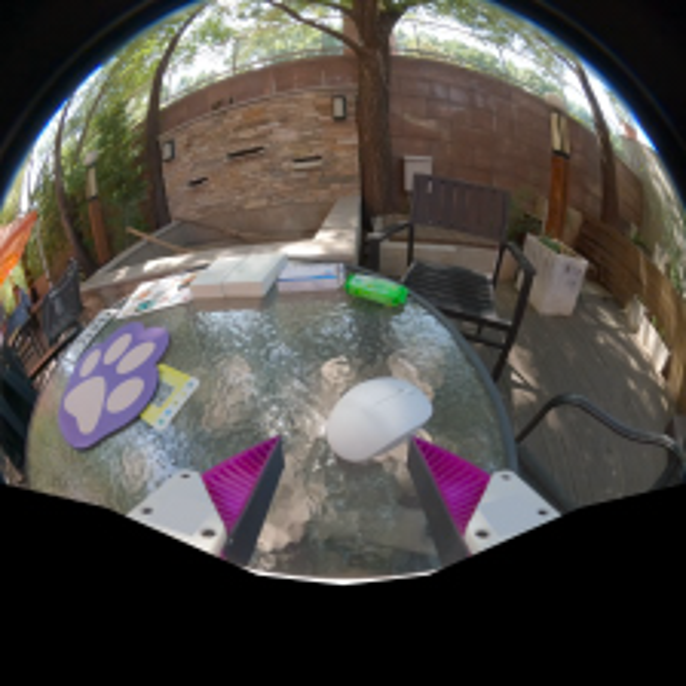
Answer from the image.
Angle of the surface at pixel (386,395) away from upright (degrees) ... 84 deg
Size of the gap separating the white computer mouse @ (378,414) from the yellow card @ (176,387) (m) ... 0.162 m
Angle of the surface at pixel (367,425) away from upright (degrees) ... 61 deg
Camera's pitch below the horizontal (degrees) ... 40 deg
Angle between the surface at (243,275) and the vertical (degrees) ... 88 deg
